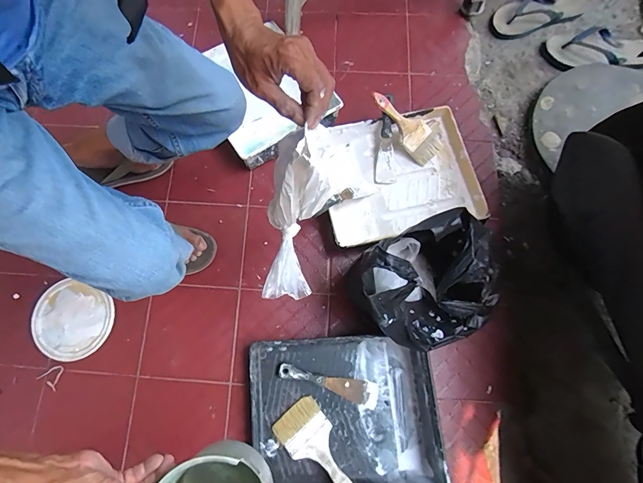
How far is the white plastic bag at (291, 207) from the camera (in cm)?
50.4
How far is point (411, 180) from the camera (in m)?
0.826
